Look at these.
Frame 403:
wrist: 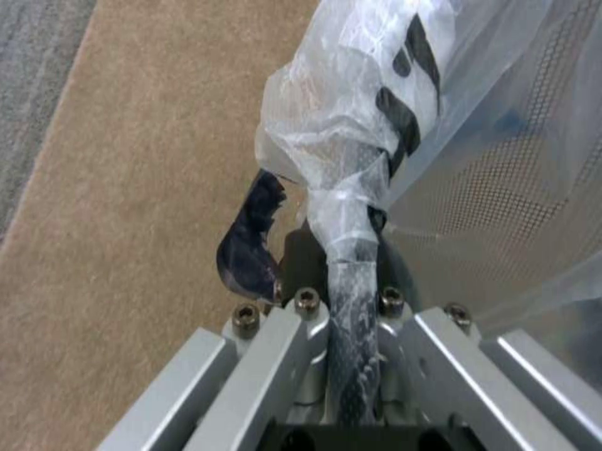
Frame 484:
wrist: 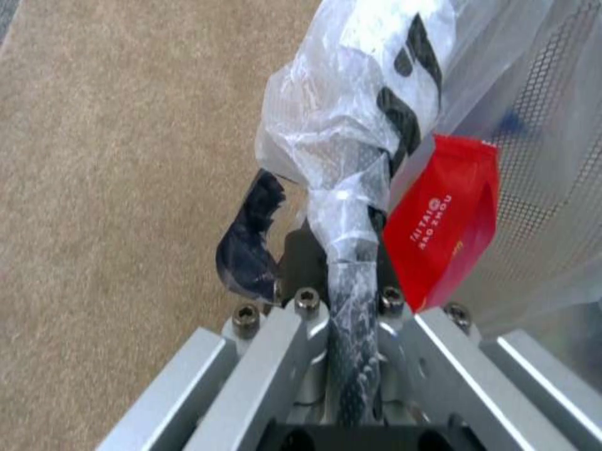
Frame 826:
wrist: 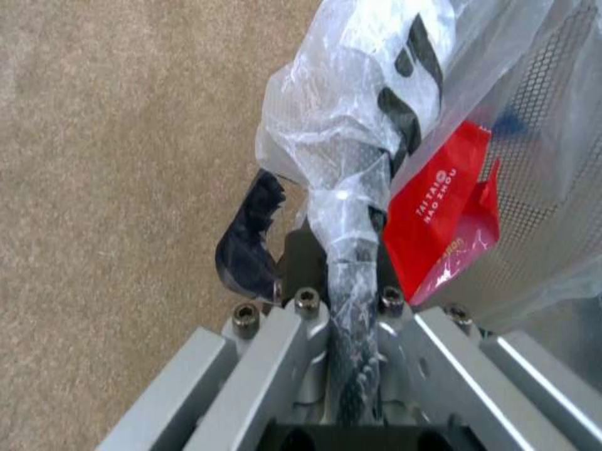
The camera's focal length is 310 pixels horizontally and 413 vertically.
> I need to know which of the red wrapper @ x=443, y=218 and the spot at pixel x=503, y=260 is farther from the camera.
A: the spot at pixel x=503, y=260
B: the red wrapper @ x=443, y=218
A
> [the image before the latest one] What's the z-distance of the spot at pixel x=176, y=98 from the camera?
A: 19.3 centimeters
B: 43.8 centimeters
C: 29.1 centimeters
B
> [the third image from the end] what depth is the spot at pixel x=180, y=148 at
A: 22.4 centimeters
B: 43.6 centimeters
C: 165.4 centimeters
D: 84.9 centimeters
B
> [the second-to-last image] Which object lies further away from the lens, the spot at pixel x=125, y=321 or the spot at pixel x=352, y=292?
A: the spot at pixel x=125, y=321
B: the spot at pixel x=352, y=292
A
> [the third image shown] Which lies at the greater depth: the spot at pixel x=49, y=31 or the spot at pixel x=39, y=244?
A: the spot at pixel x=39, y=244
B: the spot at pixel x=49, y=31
B
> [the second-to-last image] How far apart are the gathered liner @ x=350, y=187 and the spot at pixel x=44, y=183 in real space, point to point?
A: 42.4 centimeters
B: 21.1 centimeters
A
